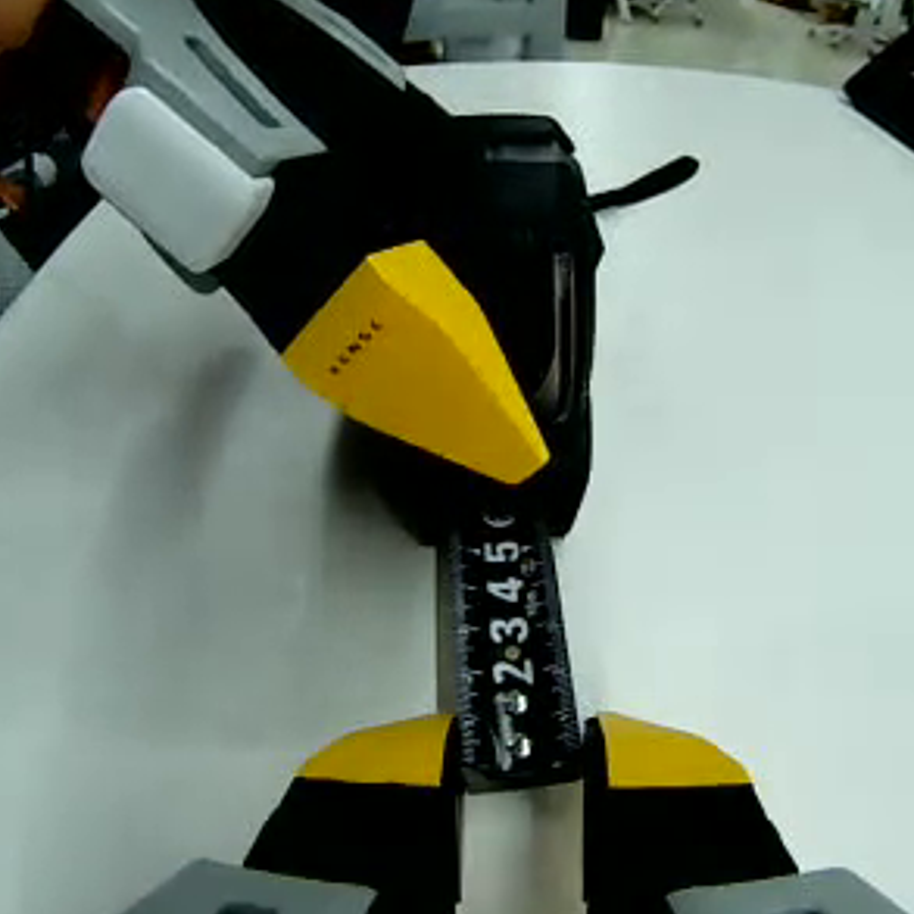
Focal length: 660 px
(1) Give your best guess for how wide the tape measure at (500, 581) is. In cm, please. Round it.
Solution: roughly 2 centimetres
